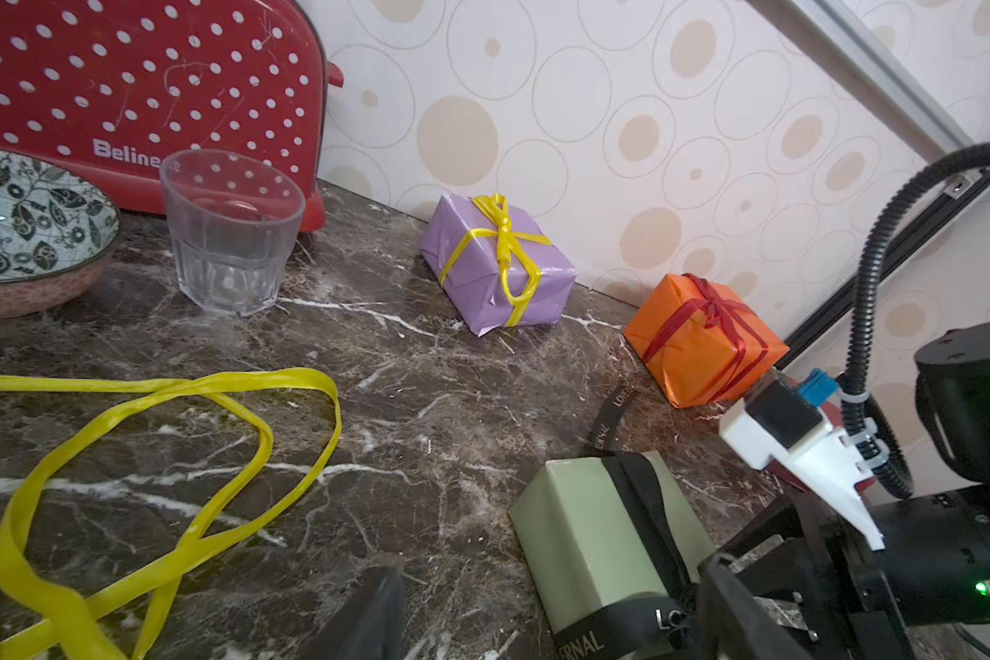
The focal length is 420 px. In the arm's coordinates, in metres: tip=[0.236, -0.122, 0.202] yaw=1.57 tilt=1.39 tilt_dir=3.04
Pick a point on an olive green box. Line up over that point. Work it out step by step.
Olive green box: at (583, 550)
Where the gripper would land: below the picture
Offset right in the picture ≈ 0.102 m
Offset up in the picture ≈ 0.096 m
Picture right, in the arm's axes = (cos(yaw), sin(yaw)) = (cos(1.57), sin(1.57)) = (0.001, 1.000)
Picture up, in the arm's axes = (-sin(yaw), cos(yaw)) = (-1.000, 0.001)
Move = offset right * picture right + offset up * picture up = 0.102 * (0.001, 1.000) + 0.096 * (-1.000, 0.001) = (-0.096, 0.102) m
Goal = tip + move = (0.236, -0.122) + (-0.096, 0.102) = (0.140, -0.020) m
Distance to move = sqrt((-0.096)^2 + 0.102^2) = 0.140 m
Lined up already (within 0.02 m)? 0.140 >= 0.02, so no
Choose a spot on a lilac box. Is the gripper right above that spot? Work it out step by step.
Lilac box: at (474, 287)
Where the gripper would land: below the picture
Offset right in the picture ≈ -0.003 m
Offset up in the picture ≈ 0.347 m
Picture right, in the arm's axes = (cos(yaw), sin(yaw)) = (cos(1.57), sin(1.57)) = (0.001, 1.000)
Picture up, in the arm's axes = (-sin(yaw), cos(yaw)) = (-1.000, 0.001)
Move = offset right * picture right + offset up * picture up = -0.003 * (0.001, 1.000) + 0.347 * (-1.000, 0.001) = (-0.347, -0.003) m
Goal = tip + move = (0.236, -0.122) + (-0.347, -0.003) = (-0.111, -0.125) m
Distance to move = sqrt((-0.347)^2 + (-0.003)^2) = 0.347 m
Lined up (within 0.02 m)? 0.347 >= 0.02, so no
